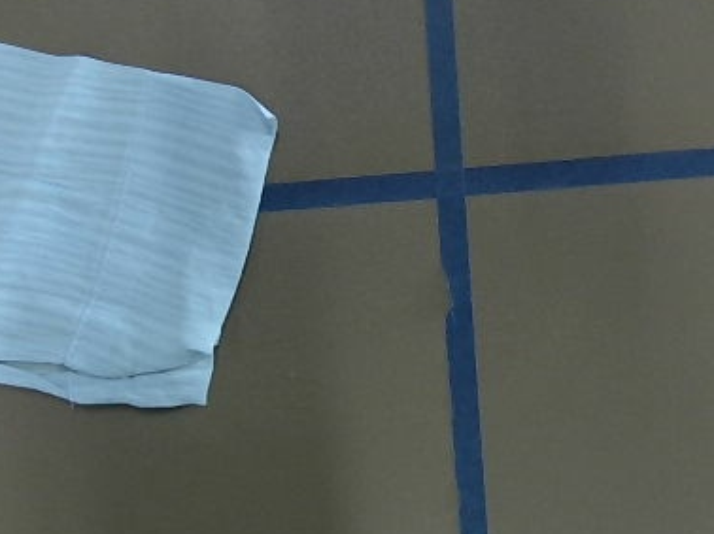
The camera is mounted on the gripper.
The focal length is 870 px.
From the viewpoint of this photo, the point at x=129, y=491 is 312 mm away.
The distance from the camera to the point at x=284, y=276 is 313 mm.
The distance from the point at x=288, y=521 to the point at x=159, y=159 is 138 mm.
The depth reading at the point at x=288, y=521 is 308 mm.
